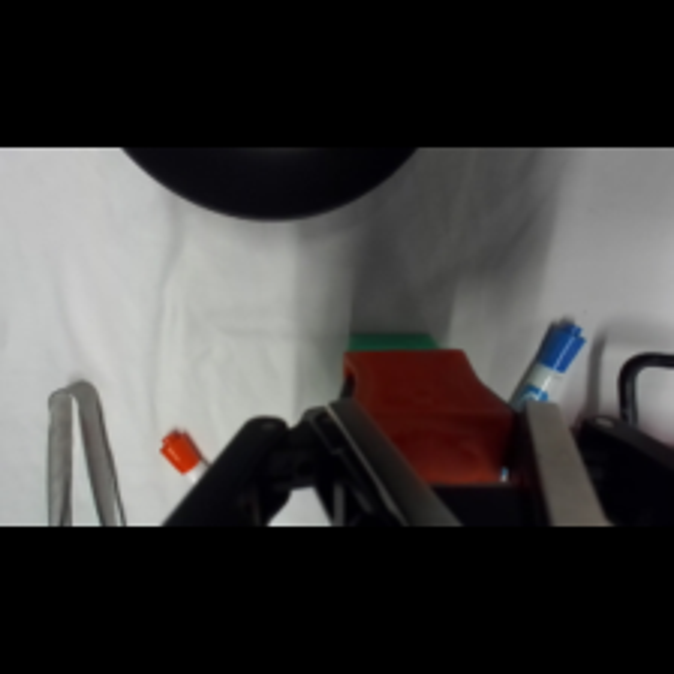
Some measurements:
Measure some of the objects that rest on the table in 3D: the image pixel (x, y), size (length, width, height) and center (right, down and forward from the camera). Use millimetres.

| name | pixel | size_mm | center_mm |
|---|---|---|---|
| metal tongs | [97, 452] | [122, 52, 16] | [-197, 92, 274] |

